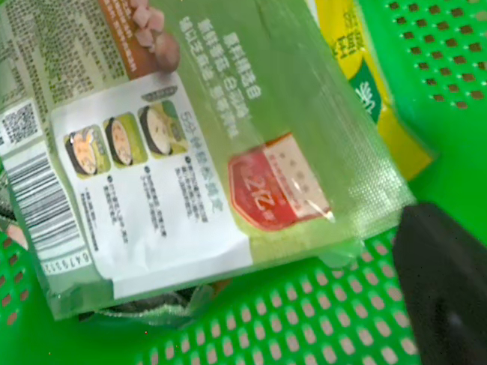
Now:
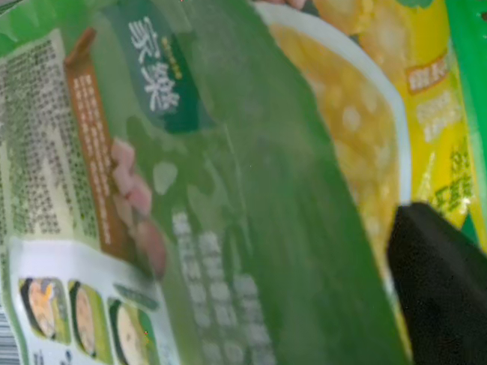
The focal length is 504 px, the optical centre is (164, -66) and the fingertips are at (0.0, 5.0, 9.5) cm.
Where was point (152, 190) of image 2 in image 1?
[164, 12]
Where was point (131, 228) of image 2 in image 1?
[151, 46]
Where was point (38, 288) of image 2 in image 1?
[80, 138]
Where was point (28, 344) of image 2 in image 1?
[74, 188]
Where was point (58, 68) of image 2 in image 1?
out of view
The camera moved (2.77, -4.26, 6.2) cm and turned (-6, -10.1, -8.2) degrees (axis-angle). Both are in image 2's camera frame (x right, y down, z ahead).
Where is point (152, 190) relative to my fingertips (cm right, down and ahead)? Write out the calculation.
Match in image 1: (164, 12)
Lens distortion: small
With the camera's turn undone = (164, 12) rotated by (6, 10.1, 8.2) degrees = (246, -35)
Parallax in y = -35 - 190 = -225 px
Pixels from centre = -35 - (-66) = 31 px
Depth = (focal length * move down - pixels from centre * move ahead) / parallax = (504 * (-4.26) - 31 * 6.2) / (-225) = (-2147.04 - 192.2) / (-225) = -2339.24 / (-225) = 10.4 cm
Right of the camera ≈ -0.2 cm
Down from the camera ≈ 4.9 cm
From the fingertips = (right, down, depth) - fingertips = (-0.2, 4.9, 10.4) - (0.0, 5.0, 9.5) = (-0.2, -0.1, 0.9) cm
Between the fingers? maybe
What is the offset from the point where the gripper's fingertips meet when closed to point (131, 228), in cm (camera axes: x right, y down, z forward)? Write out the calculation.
Match in image 1: (151, 46)
Lens distortion: small
With the camera's turn undone = (151, 46) rotated by (6, 10.1, 8.2) degrees = (228, -4)
Parallax in y = -4 - 228 = -232 px
Pixels from centre = -4 - (-66) = 62 px
Depth = (focal length * move down - pixels from centre * move ahead) / parallax = (504 * (-4.26) - 62 * 6.2) / (-232) = (-2147.04 - 384.4) / (-232) = -2531.44 / (-232) = 10.9 cm
Right of the camera ≈ -0.7 cm
Down from the camera ≈ 5.9 cm
From the fingertips = (right, down, depth) - fingertips = (-0.7, 5.9, 10.9) - (0.0, 5.0, 9.5) = (-0.7, 0.9, 1.4) cm
Between the fingers? maybe
